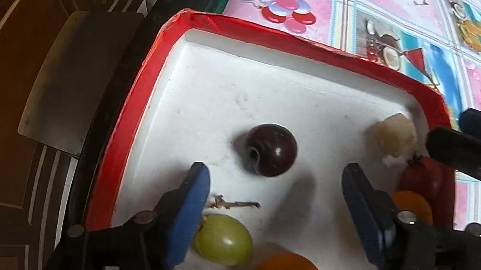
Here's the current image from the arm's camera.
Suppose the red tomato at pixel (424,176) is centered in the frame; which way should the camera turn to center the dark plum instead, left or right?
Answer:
left
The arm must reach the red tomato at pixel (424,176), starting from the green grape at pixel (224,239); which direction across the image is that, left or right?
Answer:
right
